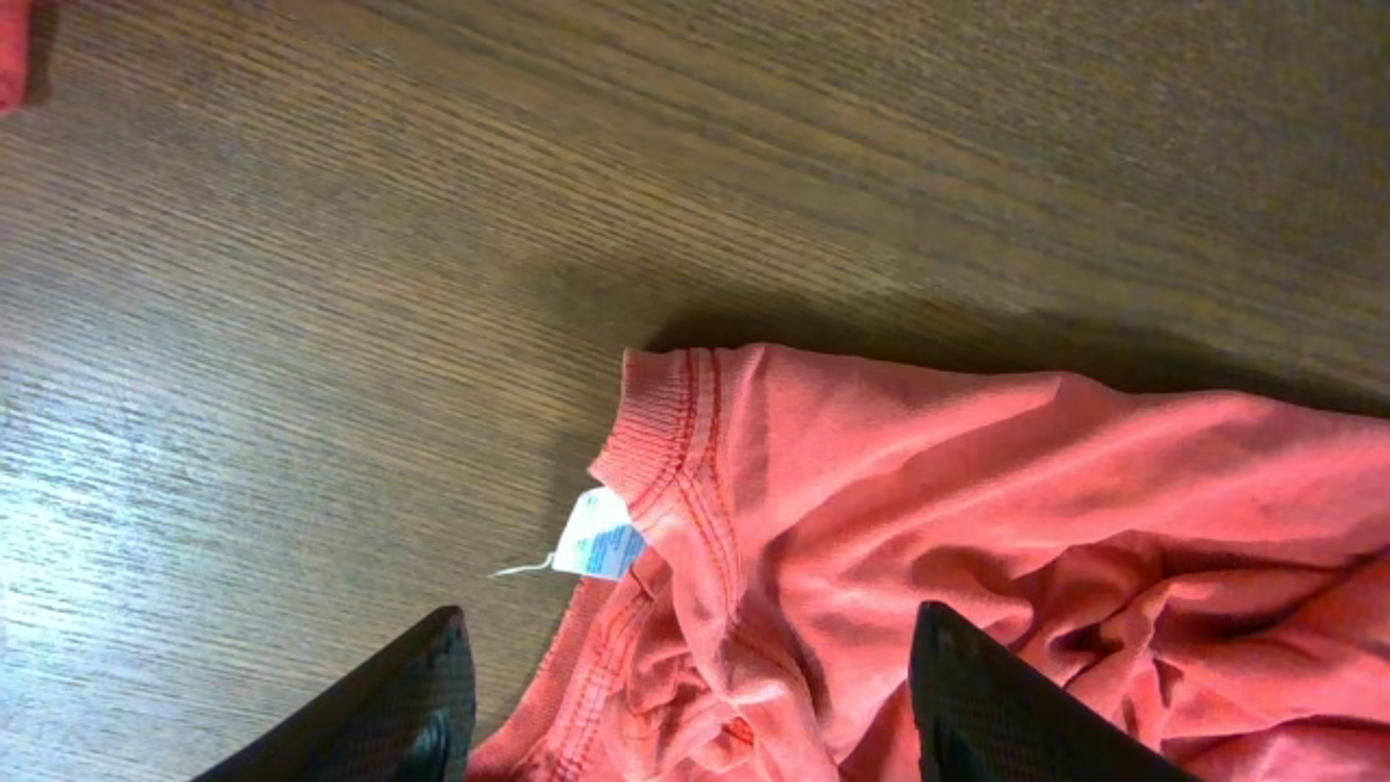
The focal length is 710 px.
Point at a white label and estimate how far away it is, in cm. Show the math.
Position in the image: (600, 541)
Opposite edges: (567, 523), (639, 553)
Size in pixels = √((639 - 567)² + (553 - 523)²) = 78 px
True size ≈ 2.2 cm
Depth = focal length · true size / size in pixels = 710 · 2.2 / 78 = 20.0 cm
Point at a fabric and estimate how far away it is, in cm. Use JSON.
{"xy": [1145, 531], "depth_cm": 19.7}
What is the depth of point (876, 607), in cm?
18.5
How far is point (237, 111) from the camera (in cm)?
16.6
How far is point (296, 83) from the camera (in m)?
0.165
